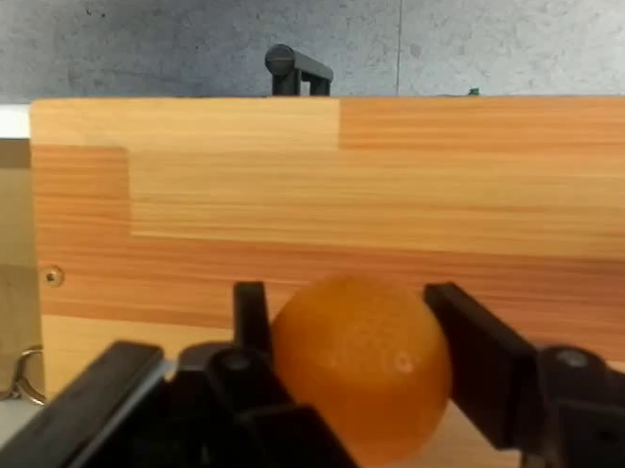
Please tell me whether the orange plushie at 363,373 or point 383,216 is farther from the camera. Point 383,216
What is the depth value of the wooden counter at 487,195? 214 mm
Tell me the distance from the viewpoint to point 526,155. 211 mm
